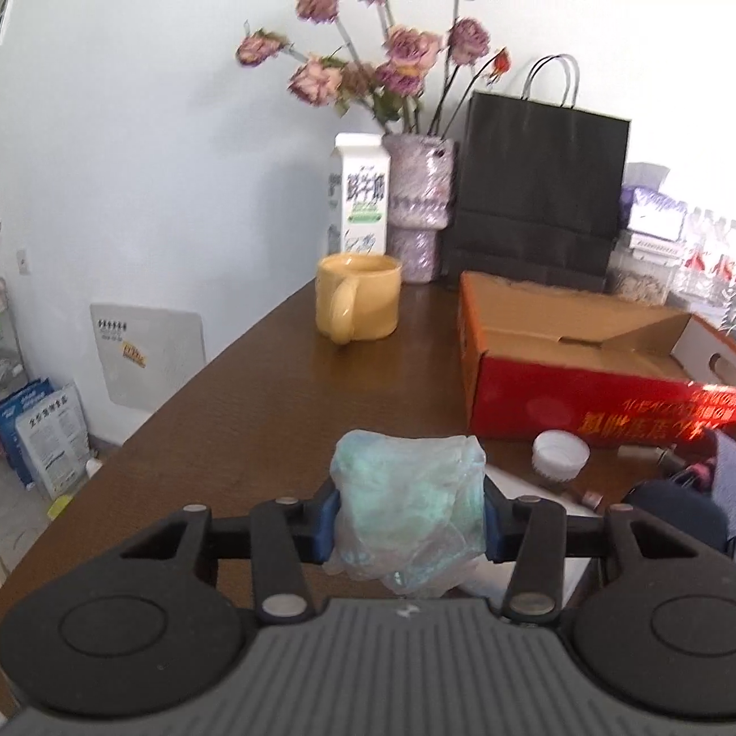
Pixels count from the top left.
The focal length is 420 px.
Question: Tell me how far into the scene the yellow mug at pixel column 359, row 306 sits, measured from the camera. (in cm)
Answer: About 43.5 cm from the camera.

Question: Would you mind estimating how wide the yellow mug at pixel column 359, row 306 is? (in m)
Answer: I'd say 0.094 m.

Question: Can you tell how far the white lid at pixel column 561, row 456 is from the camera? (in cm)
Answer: About 28.3 cm from the camera.

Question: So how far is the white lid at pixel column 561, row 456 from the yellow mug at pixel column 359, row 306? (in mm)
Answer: It comes to 256 mm.

